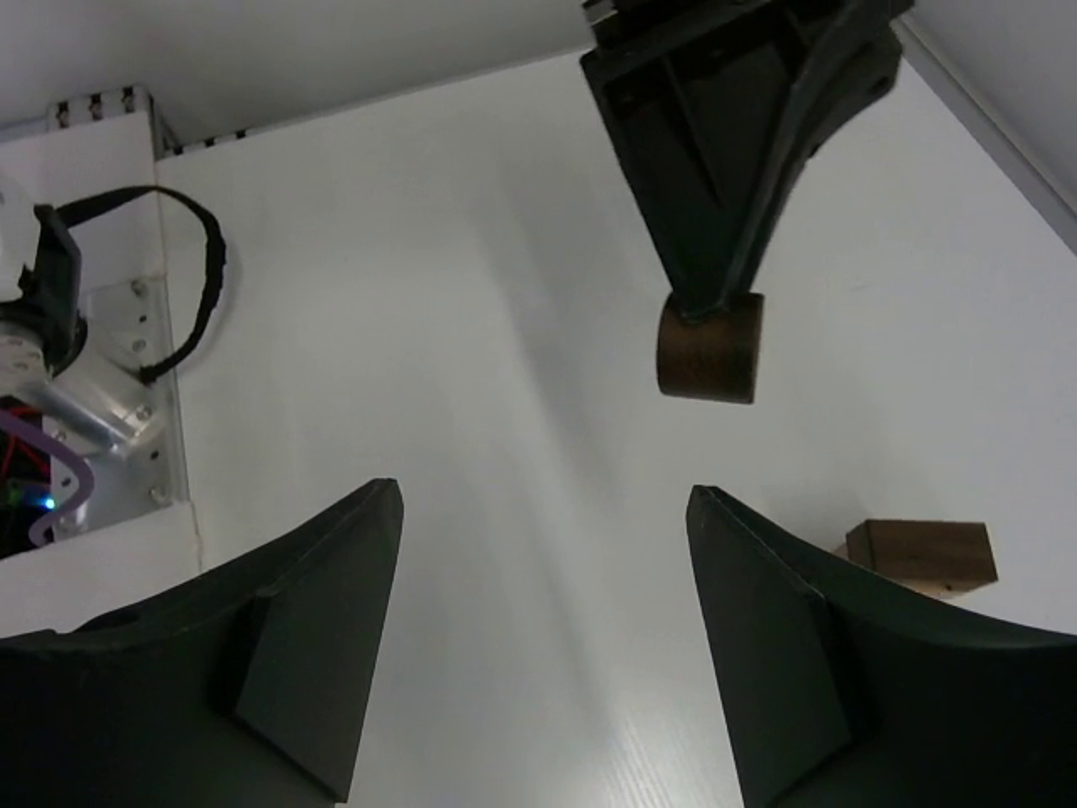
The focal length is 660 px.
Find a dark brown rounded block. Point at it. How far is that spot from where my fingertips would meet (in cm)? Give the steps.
Where the fingertips would meet: at (538, 508), depth ≈ 14.9 cm
Dark brown rounded block: at (709, 361), depth ≈ 19.7 cm
Ahead = object depth − fingertip depth = 19.7 − 14.9 = 4.8 cm
Right of the fingertips ≈ 5.0 cm
Down from the fingertips ≈ -3.7 cm
Straight-line distance = √(ahead² + right² + down²) = √(4.8² + 5.0² + (-3.7)²) = 7.9 cm
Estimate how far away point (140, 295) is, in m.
0.511
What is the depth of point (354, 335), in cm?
50.4
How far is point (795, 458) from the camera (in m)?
0.455
